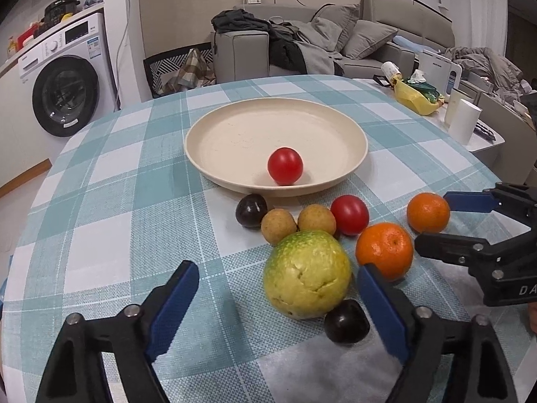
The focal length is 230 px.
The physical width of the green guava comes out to fifty-six millimetres.
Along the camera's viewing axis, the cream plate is three hundred ten millimetres out.
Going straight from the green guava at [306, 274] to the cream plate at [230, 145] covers two hundred thirty-six millimetres.
